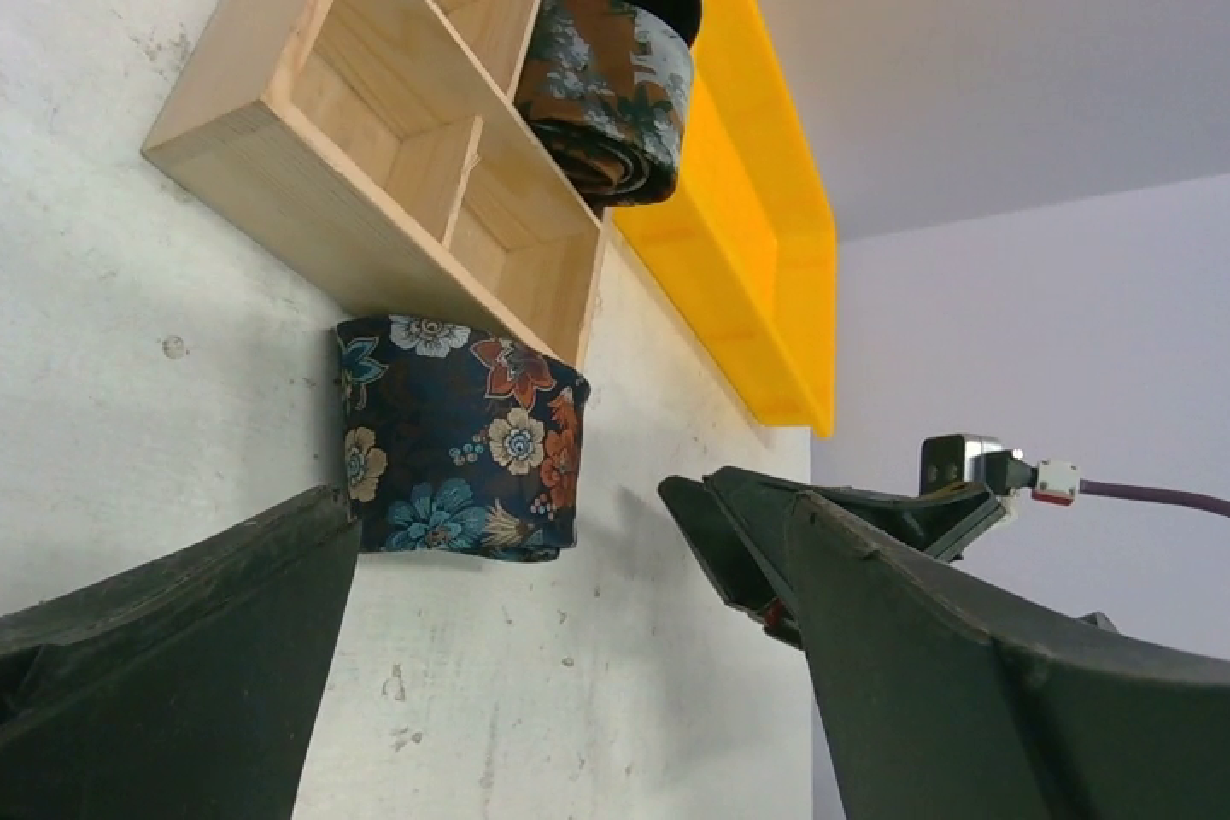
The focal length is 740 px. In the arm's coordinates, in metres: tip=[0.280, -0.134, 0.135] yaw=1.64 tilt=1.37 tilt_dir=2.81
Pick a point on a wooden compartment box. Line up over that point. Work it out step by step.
Wooden compartment box: pixel (380, 229)
Spot straight below the gripper: (186, 526)
Gap right in the picture: about 0.016 m
Gap up in the picture: about 0.087 m
Picture right, in the arm's axes = (cos(yaw), sin(yaw)) = (cos(1.64), sin(1.64)) = (-0.069, 0.998)
Picture up, in the arm's axes = (-sin(yaw), cos(yaw)) = (-0.998, -0.069)
Move = gap right * picture right + gap up * picture up = 0.016 * (-0.069, 0.998) + 0.087 * (-0.998, -0.069) = (-0.088, 0.010) m
Goal = tip + move = (0.280, -0.134) + (-0.088, 0.010) = (0.192, -0.124) m
Distance to move = sqrt((-0.088)^2 + 0.010^2) = 0.089 m
Lined up before moving (within 0.02 m)? 0.089 >= 0.02, so no
